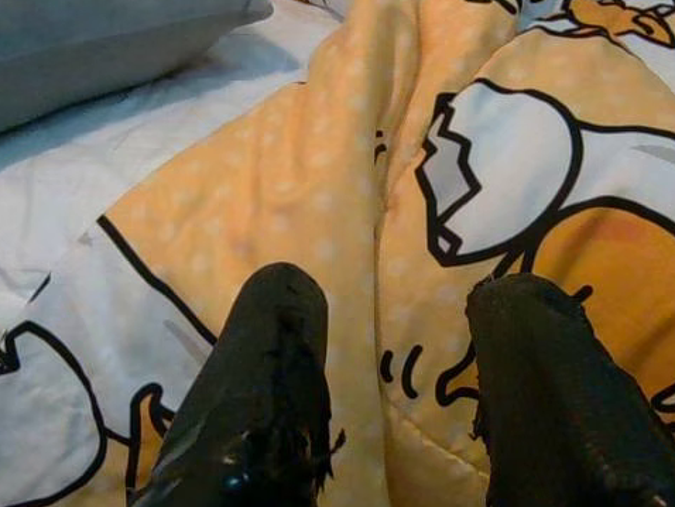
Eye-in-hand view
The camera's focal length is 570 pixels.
- Please tell me the depth of the point at 225,205 as seen from the camera.
A: 1187 millimeters B: 179 millimeters C: 632 millimeters D: 336 millimeters
- D: 336 millimeters
- How far would I have to move to get from the point at 336,197 to the point at 372,427 in a straight line?
A: 123 millimeters B: 222 millimeters
- A: 123 millimeters
- Say how far the point at 514,17 is from the point at 438,302.
A: 207 millimeters B: 99 millimeters
- A: 207 millimeters
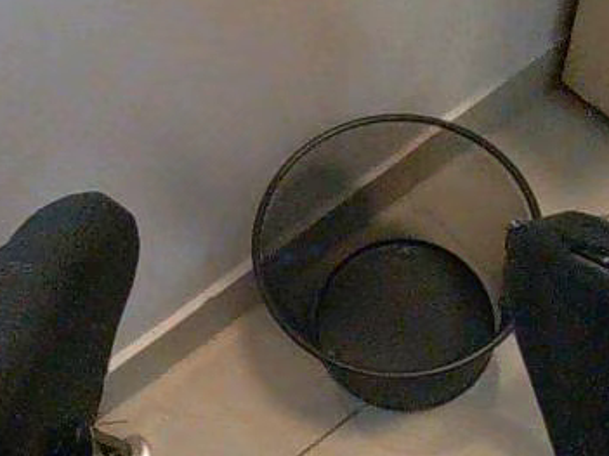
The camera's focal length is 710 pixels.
- Please tell me the depth of the point at 330,141 as seen from the camera.
A: 740 millimeters B: 1268 millimeters C: 432 millimeters
- A: 740 millimeters
- How far would I have to move to get from the point at 547,399 to the point at 35,321 in a straight line?
A: 63 millimeters B: 17 millimeters C: 121 millimeters D: 33 millimeters
- A: 63 millimeters
- Say how far the point at 585,7 is from the point at 125,288.
A: 1349 millimeters B: 897 millimeters
- B: 897 millimeters
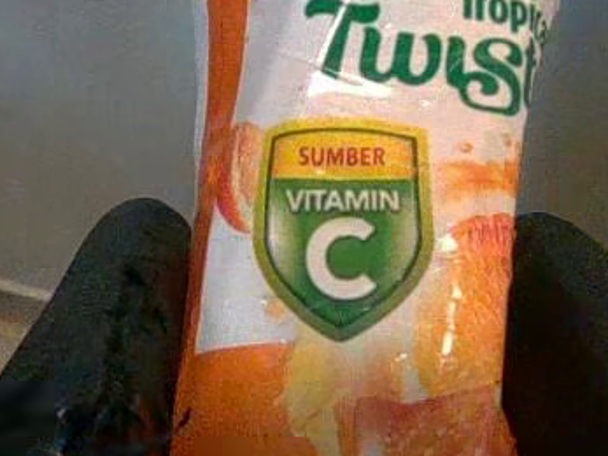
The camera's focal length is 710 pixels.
- Please tell me the depth of the point at 605,323 as seen from the camera.
A: 74 millimeters B: 253 millimeters C: 137 millimeters
- A: 74 millimeters
- How far would I have to move to get from the point at 209,37 to the point at 128,248 in a straight line?
A: 16 millimeters B: 9 millimeters C: 27 millimeters D: 6 millimeters
- C: 27 millimeters
- Say how far the point at 605,323 is from the point at 325,351.
A: 16 millimeters B: 29 millimeters
- B: 29 millimeters
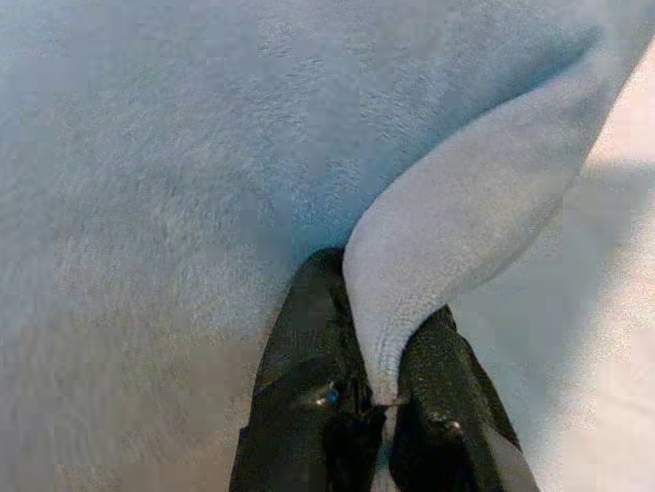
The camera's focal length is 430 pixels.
- Please tell me the depth of the point at 153,58 as seen from the camera.
A: 76 millimeters B: 215 millimeters C: 128 millimeters D: 363 millimeters
- A: 76 millimeters
- How far would I have to move to get from the point at 155,4 to the point at 357,180 in a straight line?
A: 99 millimeters B: 12 millimeters C: 24 millimeters D: 49 millimeters
- D: 49 millimeters
- Say how far the point at 93,285 is from the point at 619,407.
A: 254 millimeters B: 117 millimeters
- A: 254 millimeters
